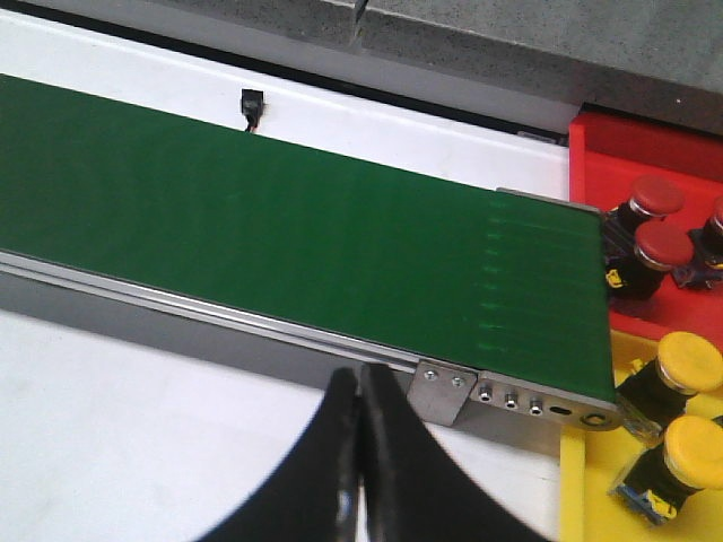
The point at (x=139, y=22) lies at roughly 0.581 m from the camera.
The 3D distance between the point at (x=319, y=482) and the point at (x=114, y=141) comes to 0.373 m.
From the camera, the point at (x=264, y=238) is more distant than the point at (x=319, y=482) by 0.276 m.
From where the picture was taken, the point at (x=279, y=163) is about 0.392 m away.
